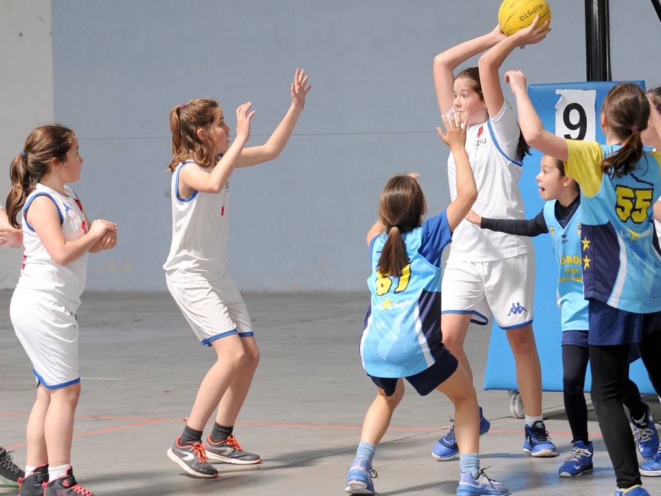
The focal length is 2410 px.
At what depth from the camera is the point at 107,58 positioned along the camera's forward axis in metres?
33.9

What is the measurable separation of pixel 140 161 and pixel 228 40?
2.28 m

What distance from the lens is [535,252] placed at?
13775 millimetres

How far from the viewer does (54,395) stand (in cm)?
1001

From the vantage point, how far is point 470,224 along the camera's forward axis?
1196cm

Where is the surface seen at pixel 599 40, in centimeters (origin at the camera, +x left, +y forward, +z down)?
(-150, 1343, -115)

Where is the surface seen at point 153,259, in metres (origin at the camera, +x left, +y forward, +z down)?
(2.48, 33.73, 0.16)

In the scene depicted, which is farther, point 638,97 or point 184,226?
point 184,226

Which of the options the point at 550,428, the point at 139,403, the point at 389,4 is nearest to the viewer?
the point at 550,428

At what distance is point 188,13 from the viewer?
32916 millimetres

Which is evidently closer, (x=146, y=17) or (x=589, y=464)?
(x=589, y=464)

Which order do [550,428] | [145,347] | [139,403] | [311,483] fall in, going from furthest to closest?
1. [145,347]
2. [139,403]
3. [550,428]
4. [311,483]

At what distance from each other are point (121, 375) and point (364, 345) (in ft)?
28.1

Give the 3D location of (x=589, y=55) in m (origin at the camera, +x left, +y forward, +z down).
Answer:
(-1.45, 13.57, -1.08)

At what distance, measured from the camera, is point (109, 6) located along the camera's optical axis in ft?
111

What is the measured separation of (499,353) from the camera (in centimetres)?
1360

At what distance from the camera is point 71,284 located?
33.3 ft

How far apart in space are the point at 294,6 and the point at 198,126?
2093 cm

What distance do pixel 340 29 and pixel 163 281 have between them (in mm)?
4527

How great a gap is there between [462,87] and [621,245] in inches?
123

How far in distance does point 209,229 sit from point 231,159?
0.68 m

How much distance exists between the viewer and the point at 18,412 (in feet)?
49.5

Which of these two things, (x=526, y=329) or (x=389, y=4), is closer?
(x=526, y=329)
